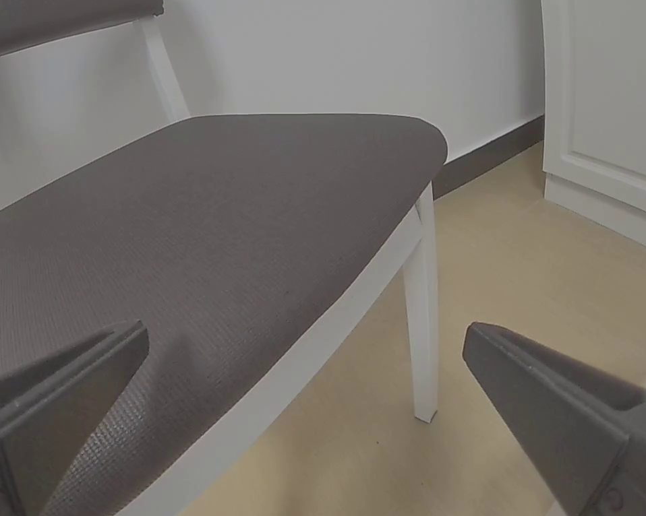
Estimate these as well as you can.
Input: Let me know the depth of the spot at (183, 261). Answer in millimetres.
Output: 168 mm
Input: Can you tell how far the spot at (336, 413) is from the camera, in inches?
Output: 21.6 in
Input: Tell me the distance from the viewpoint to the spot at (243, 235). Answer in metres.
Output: 0.178 m
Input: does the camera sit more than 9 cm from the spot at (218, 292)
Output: yes
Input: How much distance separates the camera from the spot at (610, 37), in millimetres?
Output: 439 mm
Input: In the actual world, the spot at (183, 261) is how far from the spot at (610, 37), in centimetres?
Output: 75.1 cm
